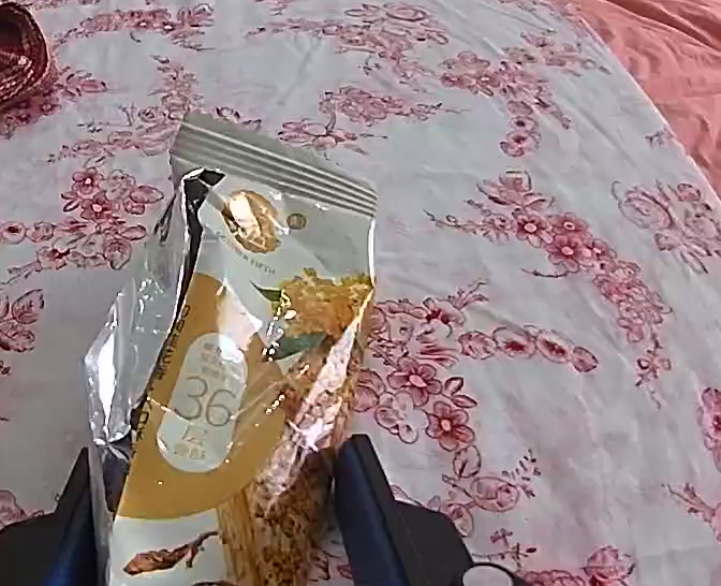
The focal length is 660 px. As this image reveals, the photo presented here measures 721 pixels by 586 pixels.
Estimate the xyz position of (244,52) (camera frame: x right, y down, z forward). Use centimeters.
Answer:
(-4.1, -9.0, 23.2)

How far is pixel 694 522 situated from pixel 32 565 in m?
0.13

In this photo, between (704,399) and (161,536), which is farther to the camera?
(704,399)

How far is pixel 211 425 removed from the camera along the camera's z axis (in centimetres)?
10.6

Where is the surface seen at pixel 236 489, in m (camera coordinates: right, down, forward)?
(-0.019, 0.032, 0.102)

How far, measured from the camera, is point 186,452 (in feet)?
0.33

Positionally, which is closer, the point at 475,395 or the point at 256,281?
the point at 256,281

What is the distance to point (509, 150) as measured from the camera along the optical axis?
0.20 metres

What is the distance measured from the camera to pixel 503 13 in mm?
267

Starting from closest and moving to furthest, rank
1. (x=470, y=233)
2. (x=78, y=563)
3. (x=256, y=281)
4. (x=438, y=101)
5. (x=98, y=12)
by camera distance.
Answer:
(x=78, y=563)
(x=256, y=281)
(x=470, y=233)
(x=438, y=101)
(x=98, y=12)

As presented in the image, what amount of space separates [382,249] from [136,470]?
9.6 centimetres

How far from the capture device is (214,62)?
22.7 centimetres

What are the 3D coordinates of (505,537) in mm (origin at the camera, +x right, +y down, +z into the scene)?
(31, 48, 126)

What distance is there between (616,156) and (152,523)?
18.3 cm

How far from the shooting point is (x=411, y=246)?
0.571ft

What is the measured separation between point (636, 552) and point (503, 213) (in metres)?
0.10

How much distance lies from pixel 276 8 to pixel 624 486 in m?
0.22

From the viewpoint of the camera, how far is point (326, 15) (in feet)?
0.84

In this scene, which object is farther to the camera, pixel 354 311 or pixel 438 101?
pixel 438 101

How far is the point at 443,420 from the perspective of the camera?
0.14 metres

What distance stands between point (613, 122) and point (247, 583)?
19.5 cm

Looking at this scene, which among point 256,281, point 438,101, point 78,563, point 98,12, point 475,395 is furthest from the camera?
point 98,12

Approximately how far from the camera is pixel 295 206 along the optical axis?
138 millimetres
